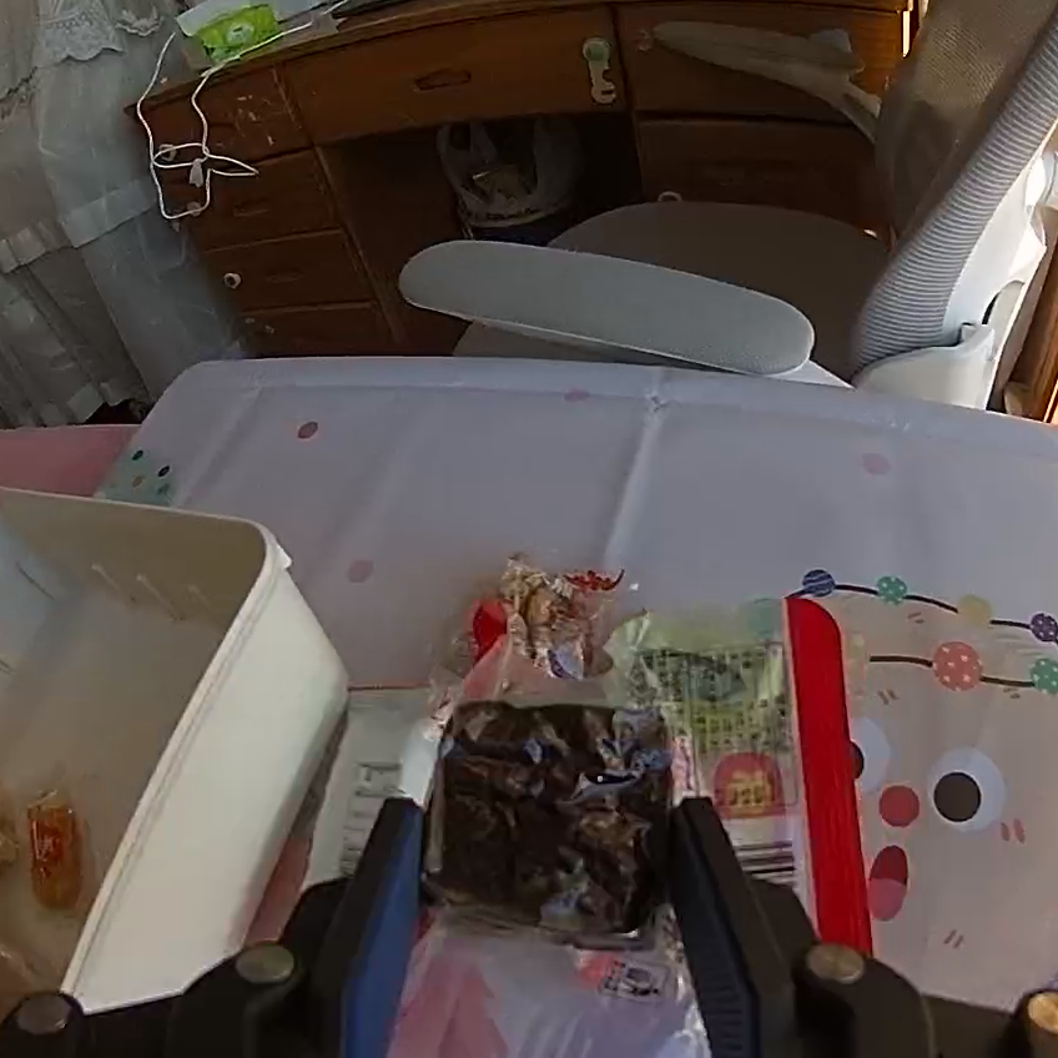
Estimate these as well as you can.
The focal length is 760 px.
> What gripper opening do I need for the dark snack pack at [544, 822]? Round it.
4 cm
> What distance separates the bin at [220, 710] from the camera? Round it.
22 cm
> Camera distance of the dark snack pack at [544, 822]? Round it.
11 cm
